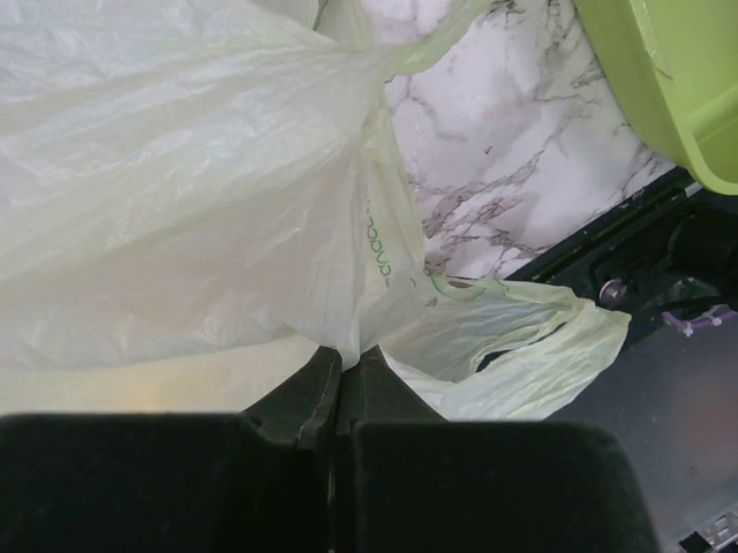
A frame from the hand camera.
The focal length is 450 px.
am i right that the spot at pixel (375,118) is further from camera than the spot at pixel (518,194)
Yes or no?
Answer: no
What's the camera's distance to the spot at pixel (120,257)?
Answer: Approximately 28.5 cm.
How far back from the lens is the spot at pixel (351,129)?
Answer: About 28.0 cm.
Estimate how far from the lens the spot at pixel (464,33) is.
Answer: The depth is 30.3 cm.
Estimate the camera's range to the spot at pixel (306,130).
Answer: Maybe 27.5 cm.
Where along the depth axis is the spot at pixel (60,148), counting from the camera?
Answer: Around 26.6 cm.
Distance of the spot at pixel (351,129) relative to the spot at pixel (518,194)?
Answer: My estimate is 15.7 cm.
